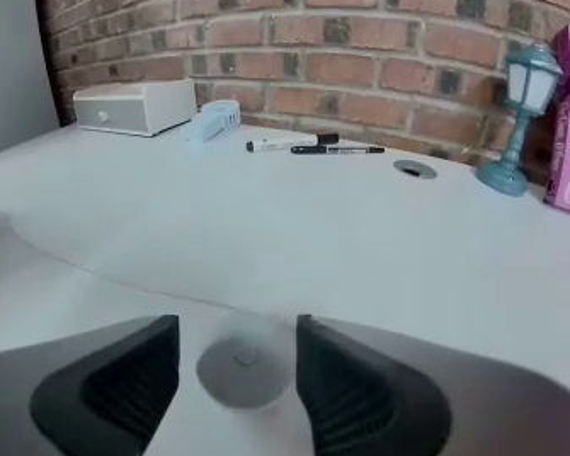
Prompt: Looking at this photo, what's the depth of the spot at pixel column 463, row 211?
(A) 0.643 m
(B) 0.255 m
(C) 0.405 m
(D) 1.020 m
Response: (B) 0.255 m

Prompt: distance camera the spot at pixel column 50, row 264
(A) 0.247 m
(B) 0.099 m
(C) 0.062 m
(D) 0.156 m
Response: (D) 0.156 m

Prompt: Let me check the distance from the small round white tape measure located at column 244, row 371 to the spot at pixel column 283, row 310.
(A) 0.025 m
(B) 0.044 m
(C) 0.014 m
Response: (B) 0.044 m

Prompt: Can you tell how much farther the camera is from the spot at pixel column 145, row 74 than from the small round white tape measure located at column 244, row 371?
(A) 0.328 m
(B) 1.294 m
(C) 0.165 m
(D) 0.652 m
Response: (A) 0.328 m

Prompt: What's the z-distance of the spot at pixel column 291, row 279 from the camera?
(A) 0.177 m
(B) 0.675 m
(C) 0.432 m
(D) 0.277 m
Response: (A) 0.177 m

